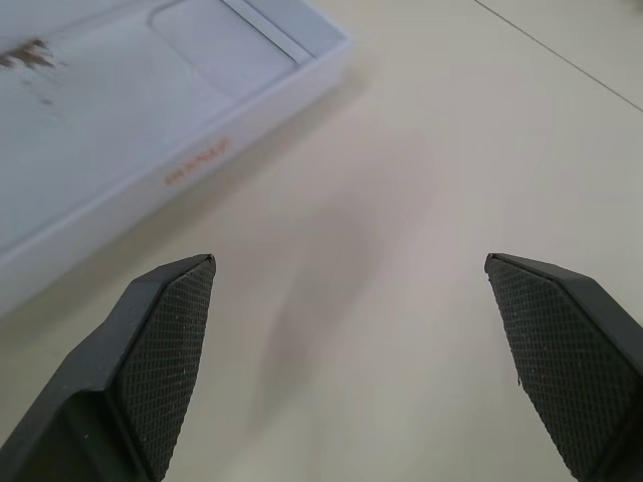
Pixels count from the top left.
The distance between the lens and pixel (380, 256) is 162 mm.
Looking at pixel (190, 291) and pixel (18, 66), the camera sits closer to pixel (190, 291).
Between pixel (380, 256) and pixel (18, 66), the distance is 172 mm.
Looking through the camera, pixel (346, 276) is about 156 mm away.
